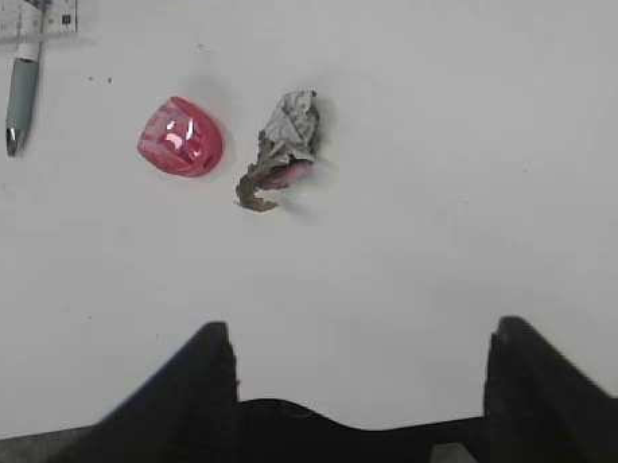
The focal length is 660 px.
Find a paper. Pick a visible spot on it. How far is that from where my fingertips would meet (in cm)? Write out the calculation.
Where the fingertips would meet: at (357, 338), depth ~ 12.1 cm
Paper: at (290, 135), depth ~ 34.4 cm
Forward = object depth - fingertip depth = 34.4 - 12.1 = 22.3 cm
Right of the fingertips ~ -3.7 cm
Down from the fingertips ~ -5.9 cm
Total distance = sqrt(forward**2 + right**2 + down**2) = sqrt(22.3**2 + (-3.7)**2 + (-5.9)**2) = 23.4 cm
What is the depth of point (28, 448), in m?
1.195
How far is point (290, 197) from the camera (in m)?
0.351
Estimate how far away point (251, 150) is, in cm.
35.7
